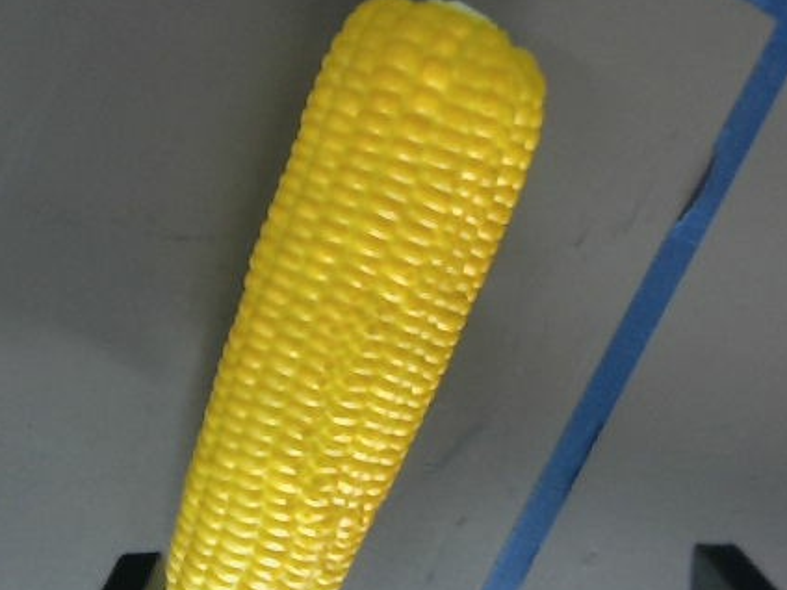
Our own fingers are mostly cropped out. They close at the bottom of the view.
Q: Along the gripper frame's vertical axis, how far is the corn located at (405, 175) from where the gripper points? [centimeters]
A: Up by 7 centimeters.
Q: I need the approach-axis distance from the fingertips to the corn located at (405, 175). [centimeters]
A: ~2 centimeters.
